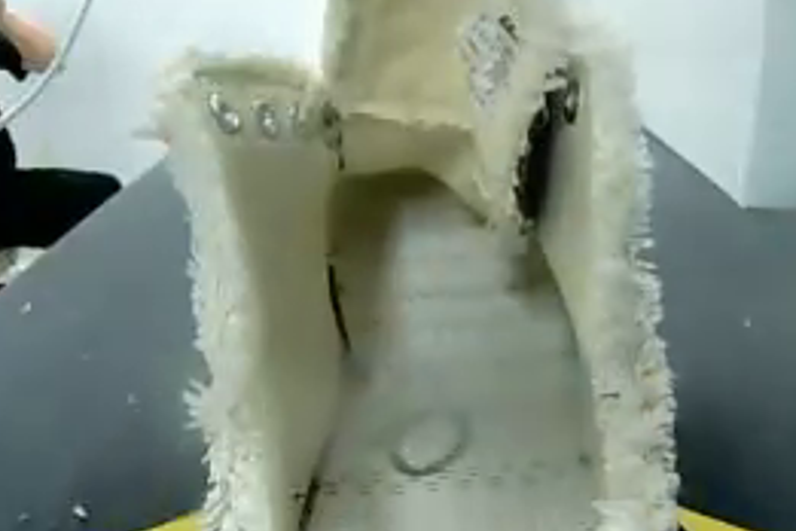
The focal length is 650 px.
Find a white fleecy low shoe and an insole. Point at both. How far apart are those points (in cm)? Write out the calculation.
White fleecy low shoe: at (434, 410), depth ≈ 16.2 cm
Insole: at (449, 529), depth ≈ 12.6 cm
Gap in the image plane ≈ 1.9 cm
Depth gap = 16.2 - 12.6 = 3.6 cm
Total distance = √(gap in the image plane² + depth gap²) = √(1.9² + 3.6²) = 4.1 cm
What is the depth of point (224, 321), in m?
0.102
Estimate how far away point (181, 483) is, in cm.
14.8
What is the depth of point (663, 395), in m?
0.092
